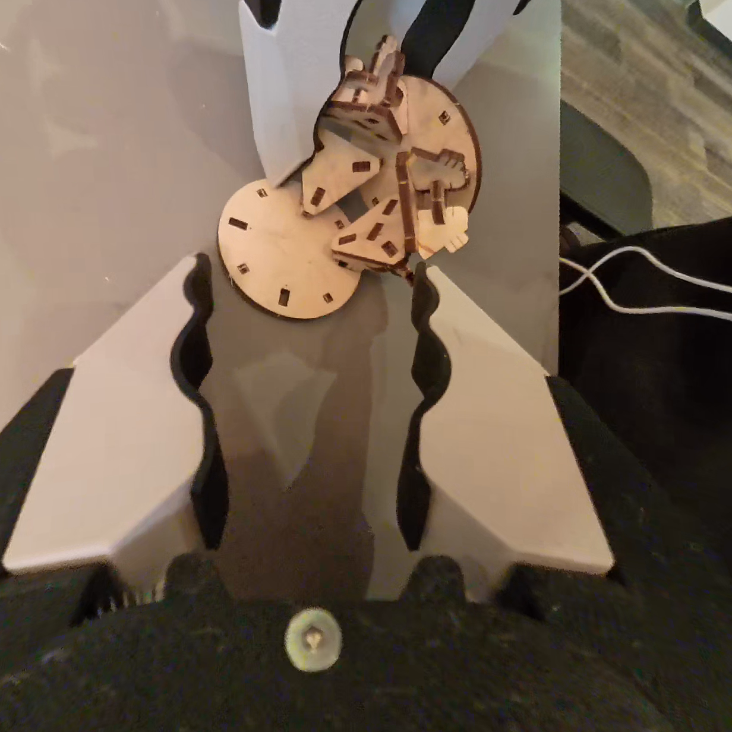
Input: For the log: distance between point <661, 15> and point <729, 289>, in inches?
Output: 114.6 inches
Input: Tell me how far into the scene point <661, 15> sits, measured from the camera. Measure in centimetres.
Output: 224.7 centimetres
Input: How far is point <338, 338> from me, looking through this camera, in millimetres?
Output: 168 millimetres
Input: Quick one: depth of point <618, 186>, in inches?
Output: 15.8 inches
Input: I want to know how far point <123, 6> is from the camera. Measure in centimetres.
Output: 15.0 centimetres
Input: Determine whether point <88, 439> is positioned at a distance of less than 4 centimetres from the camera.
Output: no
